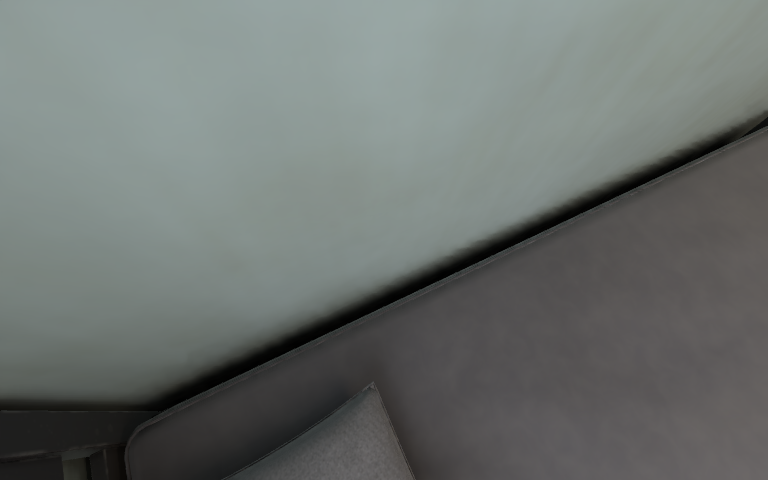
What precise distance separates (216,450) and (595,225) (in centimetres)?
89.0

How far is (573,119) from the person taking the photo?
541 millimetres

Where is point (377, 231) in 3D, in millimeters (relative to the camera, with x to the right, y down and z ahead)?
(-10, -13, 560)

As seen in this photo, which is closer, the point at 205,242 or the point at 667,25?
the point at 205,242

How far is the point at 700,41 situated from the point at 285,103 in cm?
61.1

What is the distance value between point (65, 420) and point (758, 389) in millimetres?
1203

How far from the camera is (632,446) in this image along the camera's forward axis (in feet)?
2.028

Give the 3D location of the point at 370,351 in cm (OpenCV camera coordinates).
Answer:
(-2.6, 21.3, 67.9)

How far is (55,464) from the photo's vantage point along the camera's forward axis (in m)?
0.512

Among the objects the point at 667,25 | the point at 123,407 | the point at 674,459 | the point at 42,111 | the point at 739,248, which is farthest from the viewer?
the point at 739,248

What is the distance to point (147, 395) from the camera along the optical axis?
72.0cm

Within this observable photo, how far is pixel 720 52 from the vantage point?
57.9cm

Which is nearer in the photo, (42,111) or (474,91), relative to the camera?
(42,111)

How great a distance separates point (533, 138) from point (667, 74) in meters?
0.246

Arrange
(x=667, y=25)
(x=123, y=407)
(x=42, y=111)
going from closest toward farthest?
(x=42, y=111)
(x=667, y=25)
(x=123, y=407)

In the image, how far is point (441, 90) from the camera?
0.351 metres

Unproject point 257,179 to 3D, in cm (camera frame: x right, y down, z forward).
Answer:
(-12.0, -5.8, 33.9)

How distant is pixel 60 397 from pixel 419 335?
58.7 cm

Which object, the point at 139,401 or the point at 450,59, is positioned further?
the point at 139,401

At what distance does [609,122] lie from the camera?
24.22 inches

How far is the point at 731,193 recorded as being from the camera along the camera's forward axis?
873 mm

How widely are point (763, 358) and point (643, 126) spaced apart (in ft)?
1.676

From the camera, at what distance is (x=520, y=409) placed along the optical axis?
0.639 m
